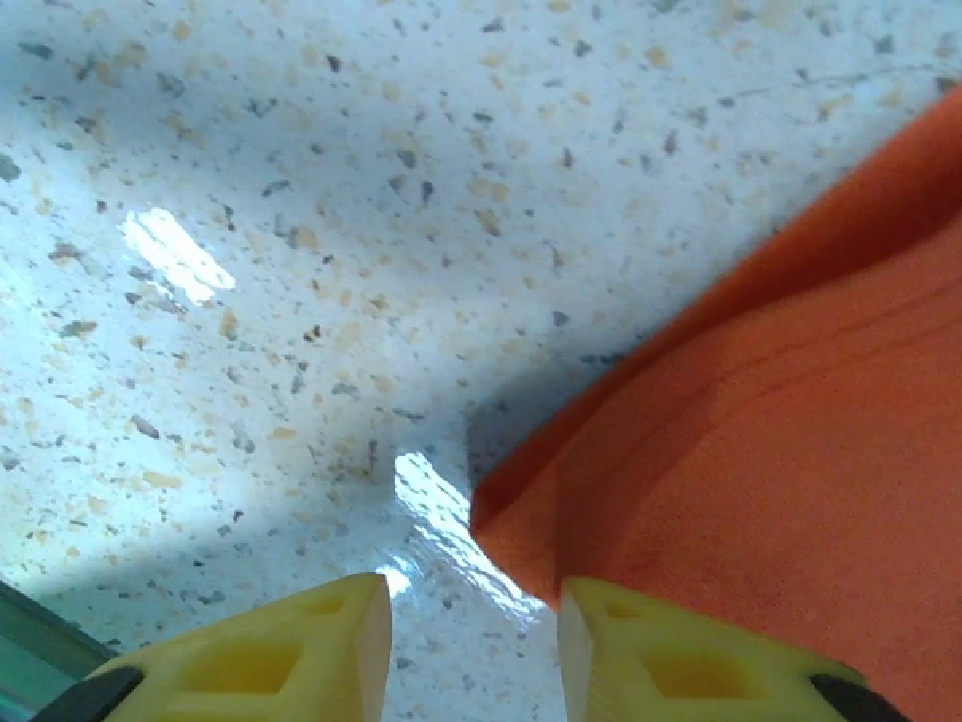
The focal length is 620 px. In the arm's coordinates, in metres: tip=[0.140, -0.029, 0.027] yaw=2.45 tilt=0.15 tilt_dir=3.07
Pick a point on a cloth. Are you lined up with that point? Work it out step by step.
Cloth: at (768, 474)
Going straight down, the gripper lands at: (461, 536)
Offset right in the picture ≈ 0.054 m
Offset up in the picture ≈ 0.011 m
Picture right, in the arm's axes = (cos(yaw), sin(yaw)) = (cos(2.45), sin(2.45)) = (-0.770, 0.638)
Picture up, in the arm's axes = (-sin(yaw), cos(yaw)) = (-0.638, -0.770)
Move = offset right × picture right + offset up × picture up = 0.054 × (-0.770, 0.638) + 0.011 × (-0.638, -0.770) = (-0.049, 0.026) m
New position = tip + move = (0.140, -0.029) + (-0.049, 0.026) = (0.091, -0.003) m
Length of the move = √((-0.049)² + 0.026²) = 0.055 m
Lined up (within 0.02 m)? 0.055 ≥ 0.02, so no
